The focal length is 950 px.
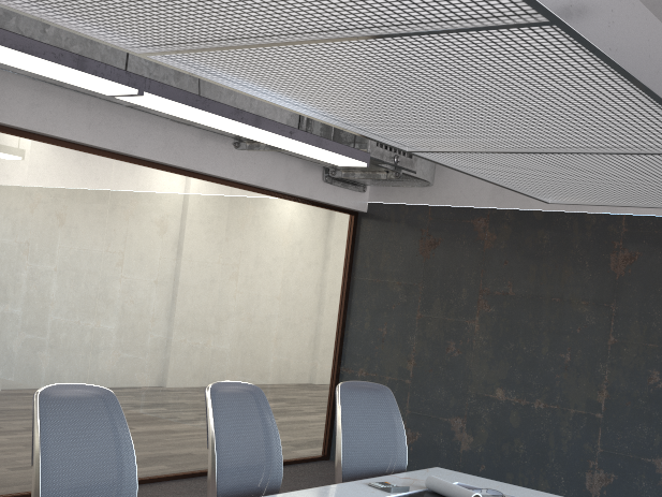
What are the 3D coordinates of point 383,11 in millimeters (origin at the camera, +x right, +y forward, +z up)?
(123, 2269, 560)

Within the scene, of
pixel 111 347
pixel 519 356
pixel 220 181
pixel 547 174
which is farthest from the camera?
pixel 519 356

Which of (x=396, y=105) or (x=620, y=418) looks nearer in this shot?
(x=396, y=105)

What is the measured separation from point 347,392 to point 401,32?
9.95 ft

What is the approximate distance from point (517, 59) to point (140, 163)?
15.7 feet

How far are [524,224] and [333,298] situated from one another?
6.44ft

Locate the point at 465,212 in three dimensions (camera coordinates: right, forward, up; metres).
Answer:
(1.21, 8.69, 0.33)

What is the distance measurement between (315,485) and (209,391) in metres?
3.97

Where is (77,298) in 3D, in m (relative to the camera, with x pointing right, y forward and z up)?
(-1.77, 6.59, -0.35)

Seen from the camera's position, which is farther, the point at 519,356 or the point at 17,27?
the point at 519,356

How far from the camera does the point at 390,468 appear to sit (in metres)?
5.16

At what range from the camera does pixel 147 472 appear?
7.26m

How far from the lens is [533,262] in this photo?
27.1ft

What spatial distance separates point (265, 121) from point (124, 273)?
2249 mm

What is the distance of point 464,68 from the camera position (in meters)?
2.73

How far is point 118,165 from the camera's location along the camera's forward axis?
6.82 meters

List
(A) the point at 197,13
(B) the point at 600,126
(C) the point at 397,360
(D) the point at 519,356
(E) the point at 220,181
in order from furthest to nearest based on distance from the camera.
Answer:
(C) the point at 397,360
(D) the point at 519,356
(E) the point at 220,181
(B) the point at 600,126
(A) the point at 197,13

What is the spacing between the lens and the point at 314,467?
345 inches

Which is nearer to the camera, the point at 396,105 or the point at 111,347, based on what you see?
the point at 396,105

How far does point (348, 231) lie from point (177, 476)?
9.85 ft

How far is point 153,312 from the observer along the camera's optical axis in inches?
284

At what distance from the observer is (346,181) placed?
8.89 m

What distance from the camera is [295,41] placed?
100 inches
